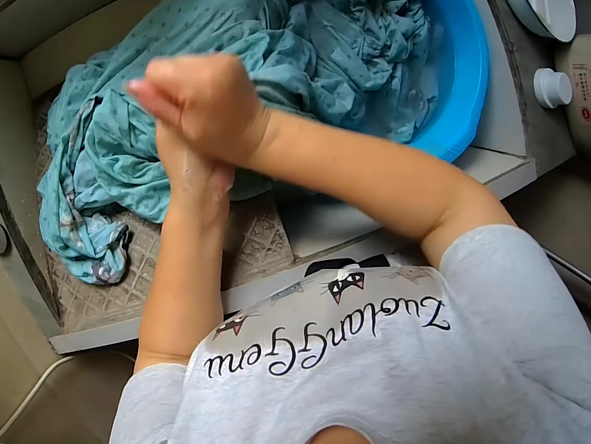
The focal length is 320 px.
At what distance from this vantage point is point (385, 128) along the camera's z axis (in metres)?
0.47

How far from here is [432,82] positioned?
1.426 feet

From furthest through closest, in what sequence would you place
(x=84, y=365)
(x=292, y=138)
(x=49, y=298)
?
(x=84, y=365)
(x=49, y=298)
(x=292, y=138)

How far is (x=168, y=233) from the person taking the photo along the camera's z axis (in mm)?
276

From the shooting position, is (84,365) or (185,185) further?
(84,365)

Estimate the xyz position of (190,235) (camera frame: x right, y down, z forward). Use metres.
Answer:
(-0.093, 0.013, 0.277)

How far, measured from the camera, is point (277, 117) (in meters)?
0.25

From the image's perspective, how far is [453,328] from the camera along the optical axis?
7.64 inches

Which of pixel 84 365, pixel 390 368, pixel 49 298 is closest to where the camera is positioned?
pixel 390 368

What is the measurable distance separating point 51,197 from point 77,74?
0.17m

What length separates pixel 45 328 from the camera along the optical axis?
1.087 feet

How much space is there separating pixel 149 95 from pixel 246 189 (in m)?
0.18

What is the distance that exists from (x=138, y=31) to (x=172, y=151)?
223 millimetres

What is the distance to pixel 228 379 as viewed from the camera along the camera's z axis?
0.686 feet

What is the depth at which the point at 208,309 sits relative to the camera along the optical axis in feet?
1.01

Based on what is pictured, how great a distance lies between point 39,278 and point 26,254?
39 mm

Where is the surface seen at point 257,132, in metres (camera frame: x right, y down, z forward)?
(-0.028, -0.069, 0.240)

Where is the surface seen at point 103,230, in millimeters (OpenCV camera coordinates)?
(-231, 13, 343)

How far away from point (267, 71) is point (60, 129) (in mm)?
272

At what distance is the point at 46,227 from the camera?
0.32 m

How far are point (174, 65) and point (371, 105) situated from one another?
0.34 meters

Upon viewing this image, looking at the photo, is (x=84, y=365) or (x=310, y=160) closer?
(x=310, y=160)
